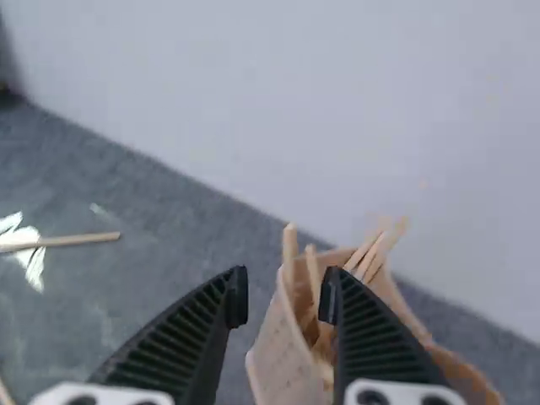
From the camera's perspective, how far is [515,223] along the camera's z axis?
32.6 cm

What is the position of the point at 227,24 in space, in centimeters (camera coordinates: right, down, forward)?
(-3.1, -14.2, 31.5)

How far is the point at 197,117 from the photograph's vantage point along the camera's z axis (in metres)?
0.398

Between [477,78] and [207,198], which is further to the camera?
[207,198]

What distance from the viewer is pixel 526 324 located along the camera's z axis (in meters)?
0.400

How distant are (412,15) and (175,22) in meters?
0.194

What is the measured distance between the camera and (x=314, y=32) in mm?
290

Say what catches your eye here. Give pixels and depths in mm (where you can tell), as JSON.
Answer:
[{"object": "white wall", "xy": [337, 101], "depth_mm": 319}, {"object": "basket", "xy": [274, 359]}]

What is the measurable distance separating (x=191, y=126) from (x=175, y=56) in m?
0.076

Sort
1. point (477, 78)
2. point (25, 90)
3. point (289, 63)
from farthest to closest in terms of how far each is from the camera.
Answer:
1. point (25, 90)
2. point (289, 63)
3. point (477, 78)

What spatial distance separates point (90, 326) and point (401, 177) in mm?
305

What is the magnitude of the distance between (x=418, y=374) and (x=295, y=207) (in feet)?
1.134

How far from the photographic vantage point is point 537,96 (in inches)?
10.09

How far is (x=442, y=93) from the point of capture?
0.920ft

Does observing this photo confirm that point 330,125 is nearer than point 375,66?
No

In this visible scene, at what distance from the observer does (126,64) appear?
0.389 meters

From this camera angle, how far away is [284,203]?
430 mm

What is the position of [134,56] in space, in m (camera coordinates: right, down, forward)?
(-0.128, -0.138, 0.377)
